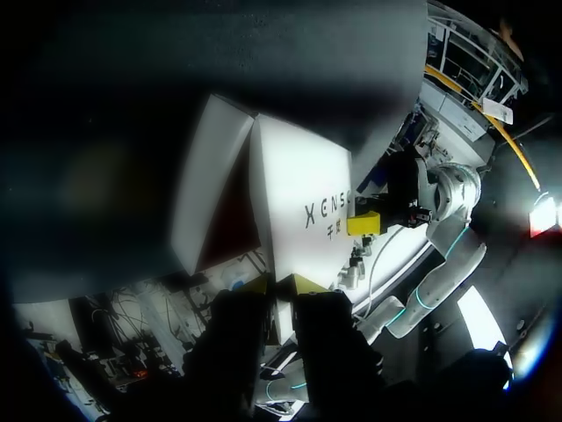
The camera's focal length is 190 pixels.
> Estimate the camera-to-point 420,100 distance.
2.69 meters.
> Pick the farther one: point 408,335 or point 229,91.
Point 408,335.
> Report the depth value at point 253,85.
0.11 meters.
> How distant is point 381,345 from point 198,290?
3.85 meters.
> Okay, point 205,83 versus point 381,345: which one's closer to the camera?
Point 205,83.
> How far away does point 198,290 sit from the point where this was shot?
2.24 meters.
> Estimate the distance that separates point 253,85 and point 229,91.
0.02 meters.
